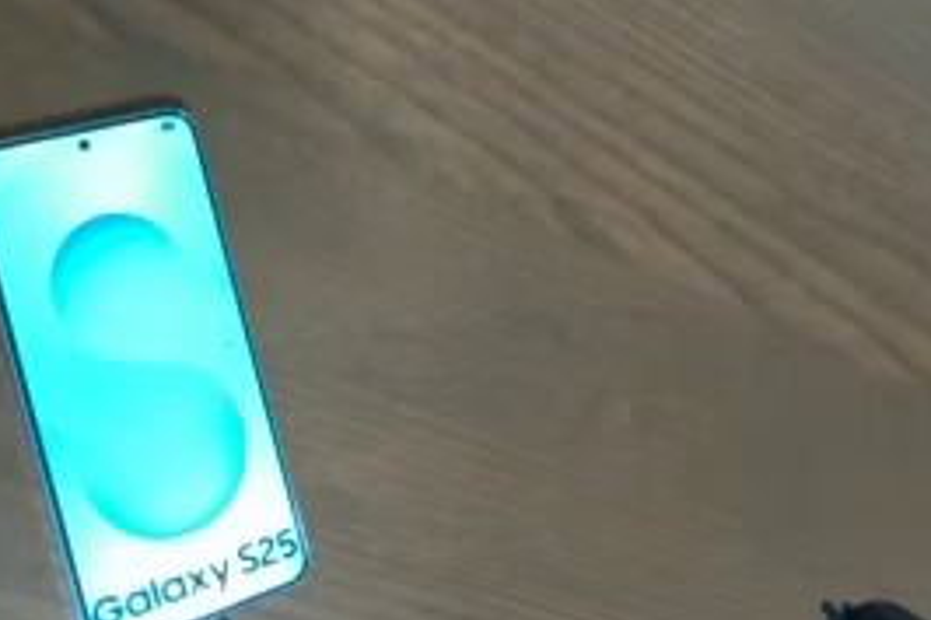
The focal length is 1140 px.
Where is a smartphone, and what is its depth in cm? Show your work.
Location: (89, 187)
Edge pixels: (73, 119), (202, 618)
Span in the image = sqrt((202 - 73)^2 + (618 - 119)^2) = 515 px
Physical span: about 14.6 cm
Distance from the camera = focal length * physical span / span in the image = 1140 * 14.6 / 515 = 32.3 cm
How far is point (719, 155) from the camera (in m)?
0.447
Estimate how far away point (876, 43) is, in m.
0.496
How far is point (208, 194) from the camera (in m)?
0.339
